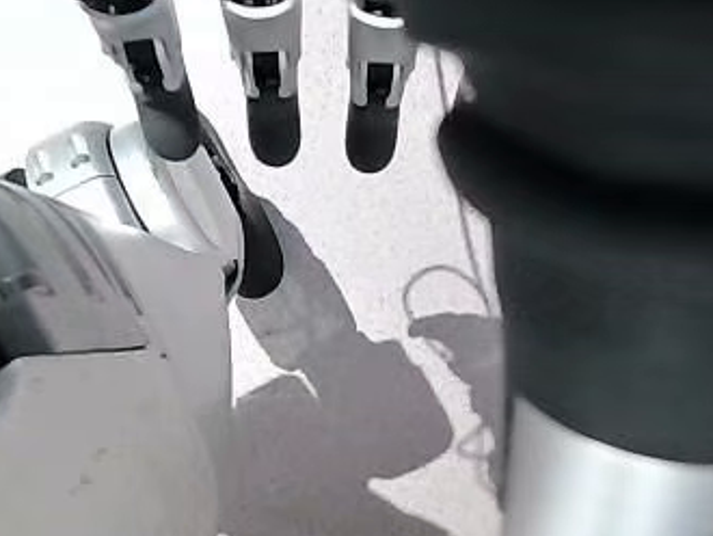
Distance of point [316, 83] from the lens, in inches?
27.8
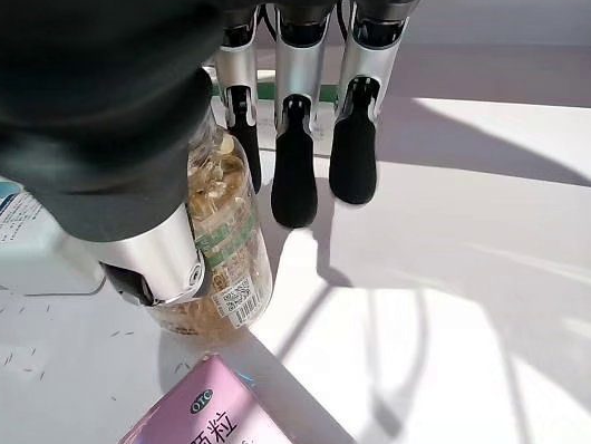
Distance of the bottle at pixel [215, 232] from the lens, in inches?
3.7
